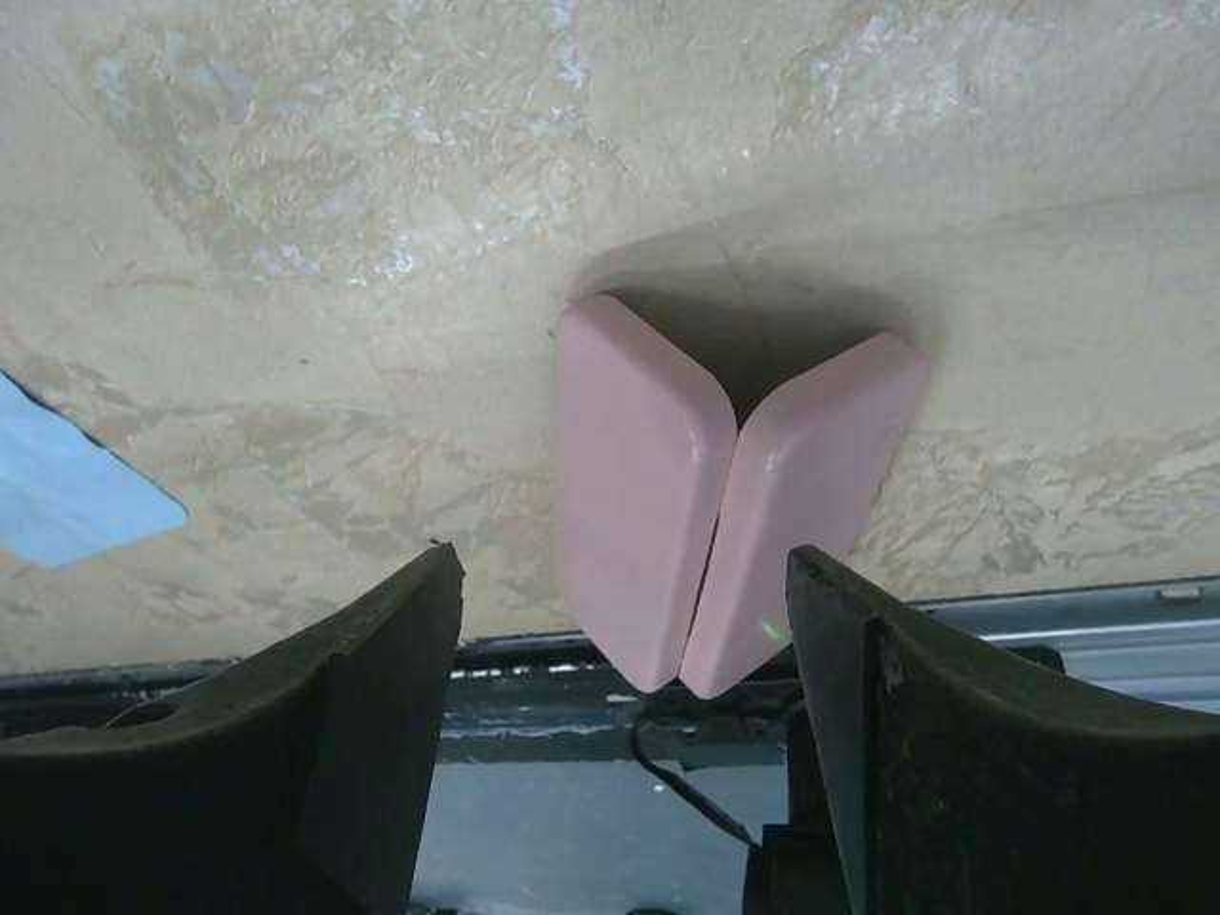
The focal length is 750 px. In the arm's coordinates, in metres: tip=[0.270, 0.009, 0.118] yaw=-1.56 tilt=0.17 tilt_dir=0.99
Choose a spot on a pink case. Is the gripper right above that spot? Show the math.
Pink case: pixel (645, 424)
Spot straight below the gripper: (669, 264)
Gap right in the image ≈ -0.001 m
Gap up in the image ≈ -0.025 m
Image right, in the arm's axes = (cos(yaw), sin(yaw)) = (cos(-1.56), sin(-1.56)) = (0.011, -1.000)
Image up, in the arm's axes = (-sin(yaw), cos(yaw)) = (1.000, 0.011)
Move = gap right * image right + gap up * image up = -0.001 * (0.011, -1.000) + (-0.025) * (1.000, 0.011) = (-0.025, 0.001) m
New position = tip + move = (0.270, 0.009) + (-0.025, 0.001) = (0.245, 0.010) m
Length of the move = sqrt((-0.025)^2 + 0.001^2) = 0.025 m
Lined up (within 0.02 m)? 0.025 >= 0.02, so no
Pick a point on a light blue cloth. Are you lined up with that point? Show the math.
Light blue cloth: pixel (73, 504)
Spot straight below the gripper: (669, 264)
Gap right in the image ≈ -0.284 m
Gap up in the image ≈ -0.151 m
Image right, in the arm's axes = (cos(yaw), sin(yaw)) = (cos(-1.56), sin(-1.56)) = (0.011, -1.000)
Image up, in the arm's axes = (-sin(yaw), cos(yaw)) = (1.000, 0.011)
Move = gap right * image right + gap up * image up = -0.284 * (0.011, -1.000) + (-0.151) * (1.000, 0.011) = (-0.154, 0.282) m
New position = tip + move = (0.270, 0.009) + (-0.154, 0.282) = (0.116, 0.291) m
Length of the move = sqrt((-0.154)^2 + 0.282^2) = 0.321 m
Lined up (within 0.02 m)? 0.321 >= 0.02, so no
